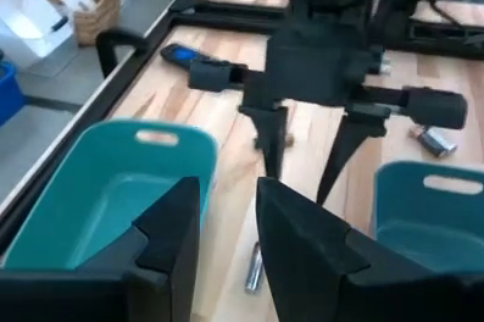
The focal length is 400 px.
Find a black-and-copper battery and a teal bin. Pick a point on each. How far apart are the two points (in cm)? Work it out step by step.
Black-and-copper battery: pixel (440, 148), depth ≈ 45.4 cm
Teal bin: pixel (129, 159), depth ≈ 45.4 cm
Gap across the image ≈ 36.0 cm
Depth gap = 45.4 − 45.4 = 0.0 cm
Distance = √(gap across the image² + depth gap²) = √(36.0² + 0.0²) = 36.0 cm
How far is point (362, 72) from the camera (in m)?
0.21
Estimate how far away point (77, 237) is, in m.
0.41
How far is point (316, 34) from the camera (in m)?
0.23
